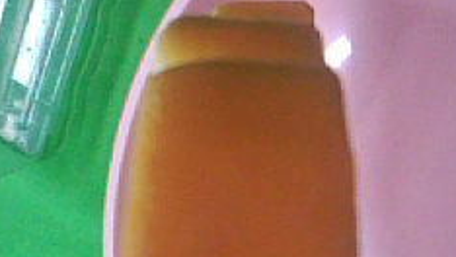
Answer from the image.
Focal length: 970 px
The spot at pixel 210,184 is 14.7 cm above the table.
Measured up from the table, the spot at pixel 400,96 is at 0.0 cm.
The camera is 21.4 cm above the table.
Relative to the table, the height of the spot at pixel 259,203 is 14.6 cm.
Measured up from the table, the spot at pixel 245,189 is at 14.6 cm.
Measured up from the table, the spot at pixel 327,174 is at 14.0 cm.
